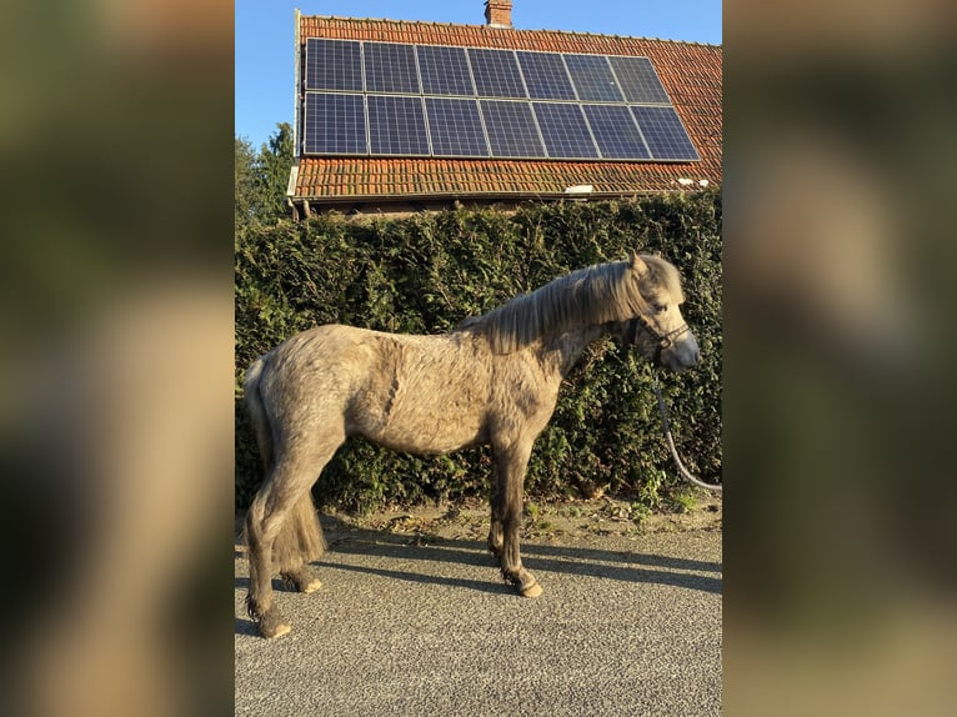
What's the length of the vector from the horse at (439, 402) to the point at (597, 212)? I need it in meters. About 1.47 m apart.
How far into the scene is the horse, counting from the camera? I need it in meters. 2.40 m from the camera.
Estimate depth: the point at (532, 337). I need it in meters. 2.46 m or so.
Can you tell how far the point at (411, 504) is from the camera? I need it in meters. It's 3.36 m away.
